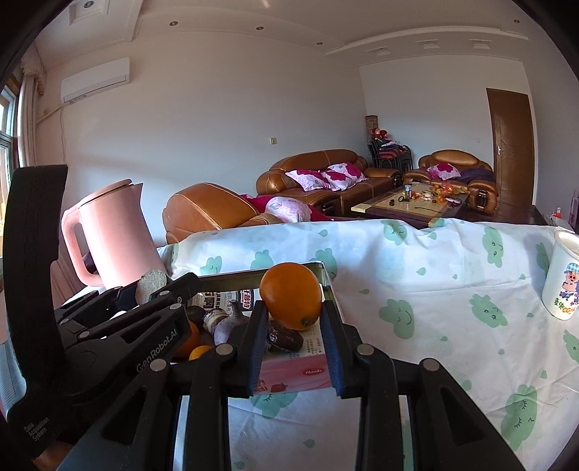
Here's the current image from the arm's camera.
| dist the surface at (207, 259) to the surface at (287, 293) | 30 centimeters |
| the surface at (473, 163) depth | 248 centimeters |
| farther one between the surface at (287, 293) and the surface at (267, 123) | The surface at (267, 123) |
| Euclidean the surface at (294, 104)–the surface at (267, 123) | 61 centimeters |
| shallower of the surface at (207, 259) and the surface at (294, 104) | The surface at (207, 259) |
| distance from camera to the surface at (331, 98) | 317 centimeters |
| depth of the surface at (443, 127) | 288 centimeters |
